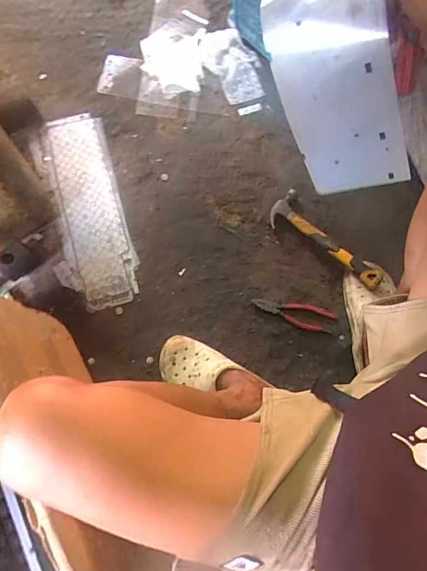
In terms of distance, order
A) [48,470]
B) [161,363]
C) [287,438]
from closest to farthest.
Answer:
[48,470] → [287,438] → [161,363]

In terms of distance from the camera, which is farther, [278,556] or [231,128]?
[231,128]

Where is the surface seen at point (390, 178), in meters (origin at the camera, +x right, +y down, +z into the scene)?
(0.229, -0.137, 0.500)

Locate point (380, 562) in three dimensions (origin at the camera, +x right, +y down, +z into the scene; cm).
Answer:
(11.5, 19.0, 26.5)

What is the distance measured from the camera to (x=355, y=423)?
0.373 meters

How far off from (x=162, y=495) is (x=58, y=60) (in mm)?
949

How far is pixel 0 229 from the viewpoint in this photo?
0.798 metres

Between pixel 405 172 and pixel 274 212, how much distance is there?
37.9 centimetres

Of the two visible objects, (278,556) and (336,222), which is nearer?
(278,556)

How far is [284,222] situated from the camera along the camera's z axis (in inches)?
33.07

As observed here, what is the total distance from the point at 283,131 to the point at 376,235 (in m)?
0.307

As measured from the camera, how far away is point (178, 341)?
0.775m

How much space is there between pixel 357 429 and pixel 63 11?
3.570 feet

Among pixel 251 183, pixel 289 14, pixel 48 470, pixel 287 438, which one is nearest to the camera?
pixel 48 470

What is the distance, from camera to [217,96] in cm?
91.5

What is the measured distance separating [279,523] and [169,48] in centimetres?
98.4

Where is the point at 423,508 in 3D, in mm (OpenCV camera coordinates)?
(134, 141, 244)

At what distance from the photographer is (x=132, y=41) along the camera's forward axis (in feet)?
3.177

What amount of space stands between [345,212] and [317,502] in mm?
582

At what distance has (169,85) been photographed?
0.932 m

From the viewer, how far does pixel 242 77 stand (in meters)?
0.922

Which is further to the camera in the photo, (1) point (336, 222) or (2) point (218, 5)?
(2) point (218, 5)

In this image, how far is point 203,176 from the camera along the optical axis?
904 mm
